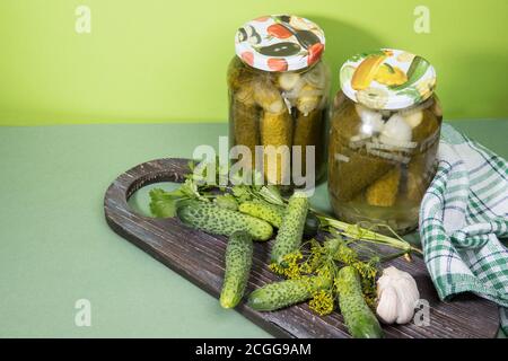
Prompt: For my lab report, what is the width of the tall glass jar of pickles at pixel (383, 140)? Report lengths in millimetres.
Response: 99 millimetres

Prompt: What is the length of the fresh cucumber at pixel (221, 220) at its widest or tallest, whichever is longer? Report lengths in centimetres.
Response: 9.3 centimetres

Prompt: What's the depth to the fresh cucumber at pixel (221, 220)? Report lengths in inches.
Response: 43.4 inches

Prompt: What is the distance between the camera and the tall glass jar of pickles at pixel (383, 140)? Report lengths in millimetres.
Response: 1067 millimetres

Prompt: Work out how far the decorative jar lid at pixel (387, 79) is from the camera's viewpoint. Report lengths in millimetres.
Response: 1059 millimetres

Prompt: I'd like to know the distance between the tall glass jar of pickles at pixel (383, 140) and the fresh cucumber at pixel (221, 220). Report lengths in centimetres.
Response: 17.1 centimetres

